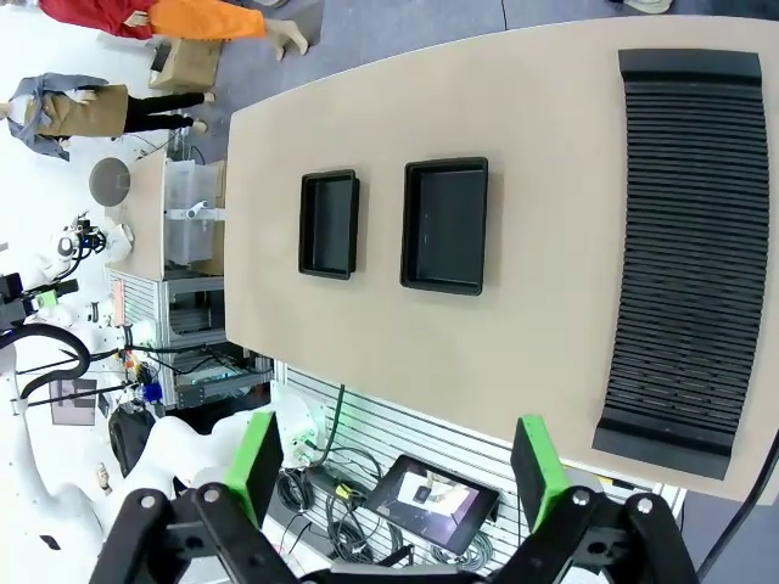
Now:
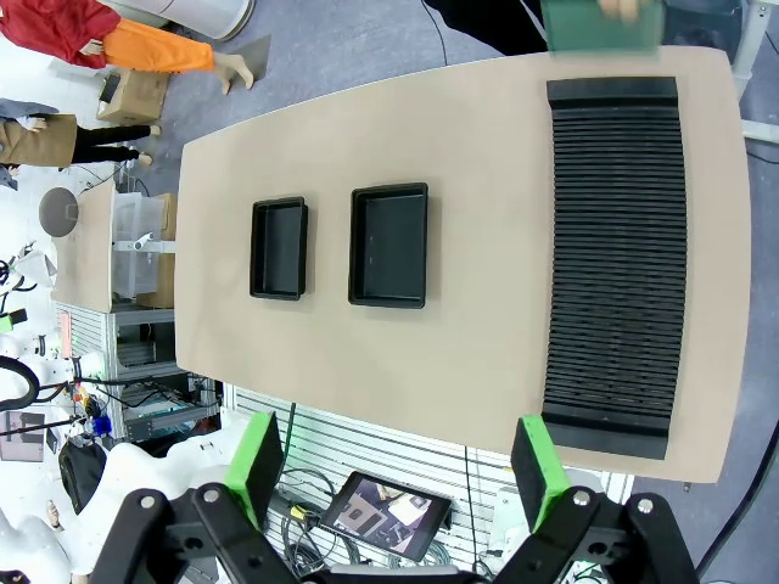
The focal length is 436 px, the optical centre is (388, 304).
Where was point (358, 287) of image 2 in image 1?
[411, 268]
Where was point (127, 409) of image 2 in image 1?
[178, 376]
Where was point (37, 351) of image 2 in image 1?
[90, 318]
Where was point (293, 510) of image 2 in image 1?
[339, 489]
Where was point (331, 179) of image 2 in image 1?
[385, 151]
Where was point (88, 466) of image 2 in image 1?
[138, 432]
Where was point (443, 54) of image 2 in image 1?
[503, 18]
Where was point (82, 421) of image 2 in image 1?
[133, 387]
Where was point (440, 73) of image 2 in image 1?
[499, 38]
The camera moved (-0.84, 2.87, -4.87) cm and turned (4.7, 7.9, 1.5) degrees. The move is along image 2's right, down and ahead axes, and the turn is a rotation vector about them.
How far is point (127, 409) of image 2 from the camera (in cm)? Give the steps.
In image 1: (178, 376)
Lens distortion: too large to triangulate
Estimated depth ≈ 185.5 cm
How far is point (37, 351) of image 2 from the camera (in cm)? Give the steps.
In image 1: (90, 318)
Lens distortion: too large to triangulate
Estimated depth ≈ 205.0 cm
